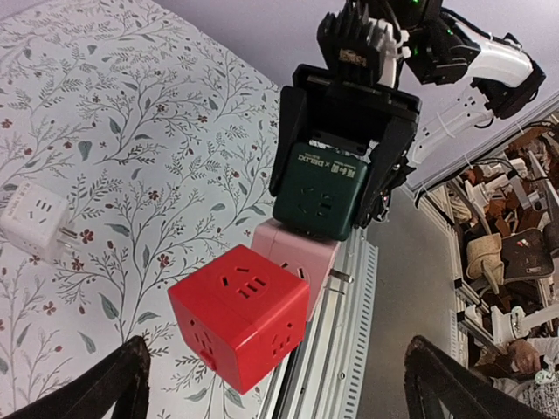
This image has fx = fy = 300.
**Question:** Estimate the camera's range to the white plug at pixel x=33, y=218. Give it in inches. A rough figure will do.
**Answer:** 8 in

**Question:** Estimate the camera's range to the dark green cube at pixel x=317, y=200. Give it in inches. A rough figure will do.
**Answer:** 8 in

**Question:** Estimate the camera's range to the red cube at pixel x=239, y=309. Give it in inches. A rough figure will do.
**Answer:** 6 in

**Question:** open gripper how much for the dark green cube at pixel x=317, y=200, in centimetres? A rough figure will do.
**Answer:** 5 cm

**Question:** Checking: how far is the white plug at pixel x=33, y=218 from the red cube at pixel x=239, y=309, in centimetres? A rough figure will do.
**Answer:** 22 cm

